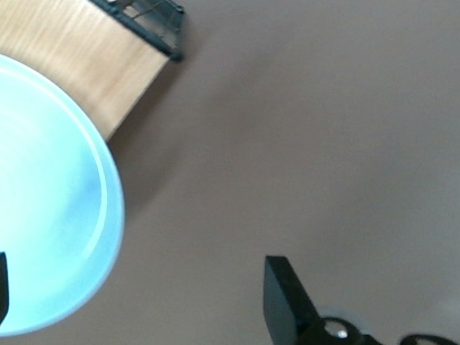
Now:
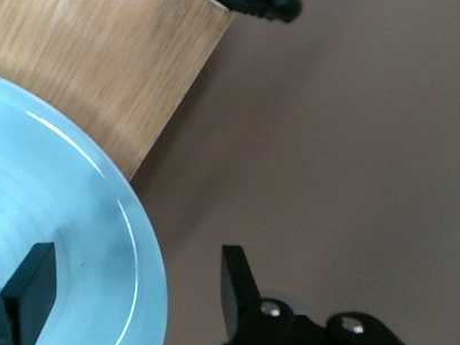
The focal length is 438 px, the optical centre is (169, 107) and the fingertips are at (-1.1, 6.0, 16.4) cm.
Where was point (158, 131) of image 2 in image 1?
[126, 110]
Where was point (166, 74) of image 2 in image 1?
[133, 75]
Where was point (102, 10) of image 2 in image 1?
[94, 31]
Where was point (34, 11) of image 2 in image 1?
[52, 25]
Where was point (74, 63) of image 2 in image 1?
[75, 61]
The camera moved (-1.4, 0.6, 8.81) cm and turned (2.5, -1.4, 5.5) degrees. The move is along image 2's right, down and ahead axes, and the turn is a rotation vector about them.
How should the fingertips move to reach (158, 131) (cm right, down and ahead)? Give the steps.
Match in image 1: (126, 110)
Lens distortion: small
With the camera's turn undone = (126, 110) rotated by (-2.5, 1.4, -5.5) degrees = (138, 133)
Parallax in x = 138 - 158 = -20 px
Pixels from centre = 138 - 169 = -31 px
Depth = (focal length * move right - pixels from centre * move ahead) / parallax = (438 * (-1.4) - (-31) * 8.81) / (-20) = (-613.2 - (-273.11)) / (-20) = -340.09 / (-20) = 17.0 cm
Right of the camera = (x - centre x) * depth / focal length = (158 - 169) * 17.0 / 438 = -0.4 cm
Down from the camera = (y - centre y) * depth / focal length = (131 - 107) * 17.0 / 438 = 0.9 cm
Offset = (right, down, depth) - fingertips = (-0.4, 0.9, 17.0) - (-1.1, 6.0, 16.4) = (0.7, -5.1, 0.6) cm
Would closing now pinch that exact spot? no
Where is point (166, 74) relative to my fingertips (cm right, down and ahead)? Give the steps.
Match in image 1: (133, 75)
Lens distortion: small
With the camera's turn undone = (133, 75) rotated by (-2.5, 1.4, -5.5) degrees = (142, 97)
Parallax in x = 142 - 166 = -24 px
Pixels from centre = 142 - 169 = -27 px
Depth = (focal length * move right - pixels from centre * move ahead) / parallax = (438 * (-1.4) - (-27) * 8.81) / (-24) = (-613.2 - (-237.87)) / (-24) = -375.33 / (-24) = 15.6 cm
Right of the camera = (x - centre x) * depth / focal length = (166 - 169) * 15.6 / 438 = -0.1 cm
Down from the camera = (y - centre y) * depth / focal length = (74 - 107) * 15.6 / 438 = -1.2 cm
Offset = (right, down, depth) - fingertips = (-0.1, -1.2, 15.6) - (-1.1, 6.0, 16.4) = (1.0, -7.2, -0.8) cm
Would closing now pinch that exact spot? no
